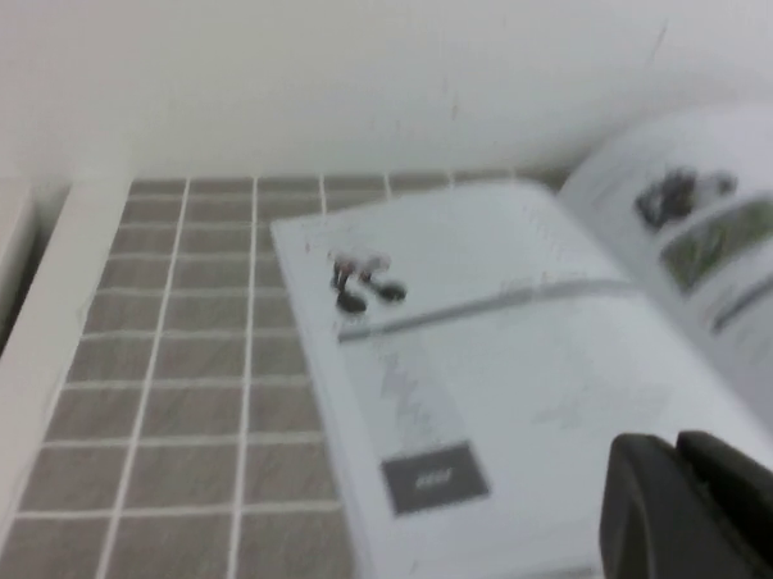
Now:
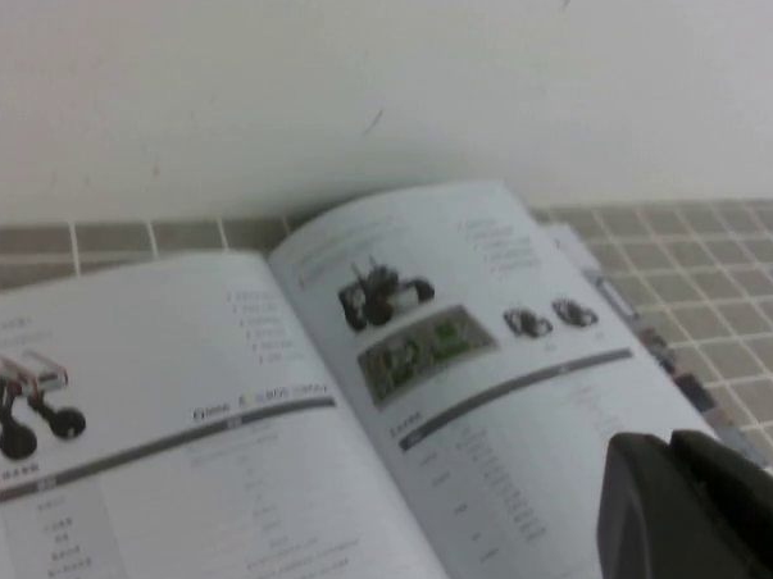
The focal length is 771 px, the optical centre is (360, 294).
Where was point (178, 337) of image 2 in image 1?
[481, 234]
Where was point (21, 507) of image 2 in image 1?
[357, 346]
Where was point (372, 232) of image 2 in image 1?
[664, 148]
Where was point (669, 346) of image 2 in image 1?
out of view
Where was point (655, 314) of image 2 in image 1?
out of view
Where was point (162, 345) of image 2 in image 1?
[466, 239]
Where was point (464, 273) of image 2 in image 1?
[772, 168]
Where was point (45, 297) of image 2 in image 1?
[366, 214]
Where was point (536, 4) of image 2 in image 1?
out of view
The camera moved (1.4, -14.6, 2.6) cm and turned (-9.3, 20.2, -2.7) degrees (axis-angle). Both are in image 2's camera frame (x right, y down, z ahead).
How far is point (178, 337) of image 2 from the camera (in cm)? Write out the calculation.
Same point in image 1: (481, 234)
Lens distortion: small
Without the rotation = (481, 234) rotated by (9.3, -20.2, 2.7) degrees = (211, 103)
Disparity in y = 103 - 337 = -234 px
Pixels from centre = 103 - 294 = -191 px
Depth = (focal length * move down - pixels from centre * move ahead) / disparity = (771 * (-14.6) - (-191) * 2.6) / (-234) = (-11256.6 - (-496.6)) / (-234) = -10760 / (-234) = 46.0 cm
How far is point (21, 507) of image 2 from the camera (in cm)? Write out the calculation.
Same point in image 1: (357, 346)
Lens distortion: small
Without the rotation = (357, 346) rotated by (9.3, -20.2, 2.7) degrees = (72, 211)
Disparity in y = 211 - 507 = -296 px
Pixels from centre = 211 - 294 = -83 px
Depth = (focal length * move down - pixels from centre * move ahead) / disparity = (771 * (-14.6) - (-83) * 2.6) / (-296) = (-11256.6 - (-215.8)) / (-296) = -11040.8 / (-296) = 37.3 cm
